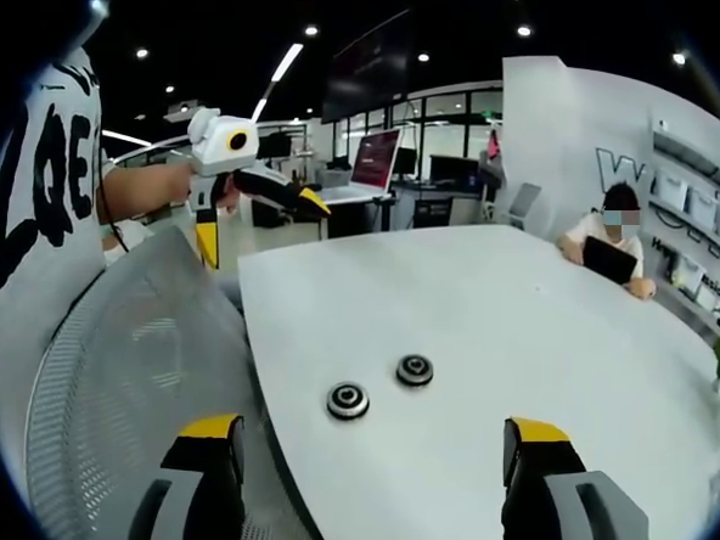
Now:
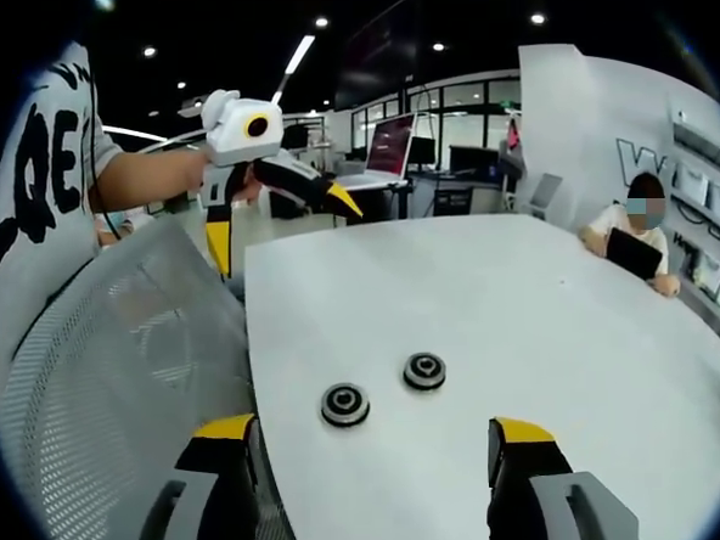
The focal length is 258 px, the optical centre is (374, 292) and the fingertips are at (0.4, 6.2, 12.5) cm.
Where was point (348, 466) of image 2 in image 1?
[354, 453]
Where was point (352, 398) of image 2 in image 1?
[354, 394]
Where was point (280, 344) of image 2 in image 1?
[281, 349]
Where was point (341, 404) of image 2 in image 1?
[344, 399]
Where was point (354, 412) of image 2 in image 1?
[356, 406]
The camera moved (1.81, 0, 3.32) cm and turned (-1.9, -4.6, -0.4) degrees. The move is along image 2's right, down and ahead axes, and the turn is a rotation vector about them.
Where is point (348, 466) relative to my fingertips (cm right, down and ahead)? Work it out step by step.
Same point in image 1: (354, 453)
Lens distortion: noticeable, but triangulation still works here
Without the rotation = (354, 453) rotated by (1.9, 4.6, 0.4) degrees = (374, 441)
Parallax in x = 374 - 348 = 26 px
Pixels from centre = 374 - 374 = 0 px
Depth = (focal length · move right - pixels from centre · move ahead) / parallax = (258 · 1.81 - 0 · 3.32) / 26 = (466.98 - 0) / 26 = 466.98 / 26 = 18.0 cm
Right of the camera ≈ -2.2 cm
Down from the camera ≈ 14.6 cm
Offset = (right, down, depth) - fingertips = (-2.2, 14.6, 18.0) - (0.4, 6.2, 12.5) = (-2.6, 8.4, 5.5) cm
Between the fingers? no
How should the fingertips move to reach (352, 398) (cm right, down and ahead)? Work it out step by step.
Same point in image 1: (354, 394)
Lens distortion: small
Without the rotation = (354, 394) rotated by (1.9, 4.6, 0.4) degrees = (374, 384)
Parallax in x = 374 - 352 = 22 px
Pixels from centre = 374 - 374 = 0 px
Depth = (focal length · move right - pixels from centre · move ahead) / parallax = (258 · 1.81 - 0 · 3.32) / 22 = (466.98 - 0) / 22 = 466.98 / 22 = 21.2 cm
Right of the camera ≈ -2.0 cm
Down from the camera ≈ 9.3 cm
Offset = (right, down, depth) - fingertips = (-2.0, 9.3, 21.2) - (0.4, 6.2, 12.5) = (-2.4, 3.1, 8.7) cm
Between the fingers? no
